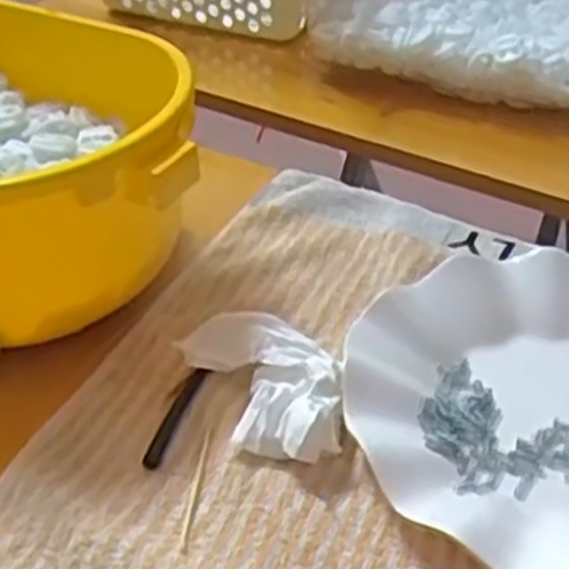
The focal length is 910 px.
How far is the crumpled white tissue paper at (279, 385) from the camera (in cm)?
38.9
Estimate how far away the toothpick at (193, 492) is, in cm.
35.7
